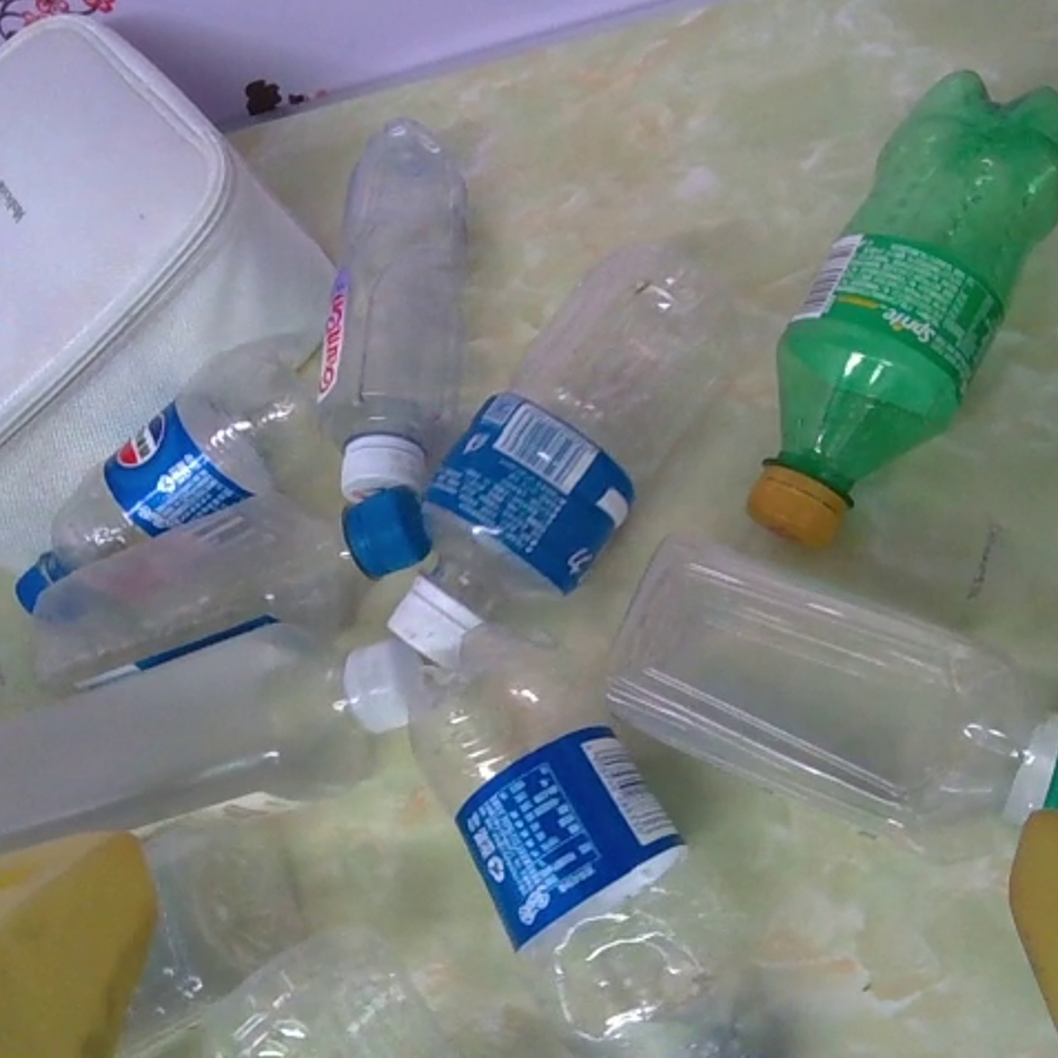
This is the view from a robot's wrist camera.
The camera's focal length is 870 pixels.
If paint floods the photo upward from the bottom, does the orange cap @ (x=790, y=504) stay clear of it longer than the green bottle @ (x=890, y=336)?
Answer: no
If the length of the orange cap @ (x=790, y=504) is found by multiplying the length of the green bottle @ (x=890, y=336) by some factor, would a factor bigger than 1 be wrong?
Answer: yes
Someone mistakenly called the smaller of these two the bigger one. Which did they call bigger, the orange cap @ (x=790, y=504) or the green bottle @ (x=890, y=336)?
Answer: the orange cap
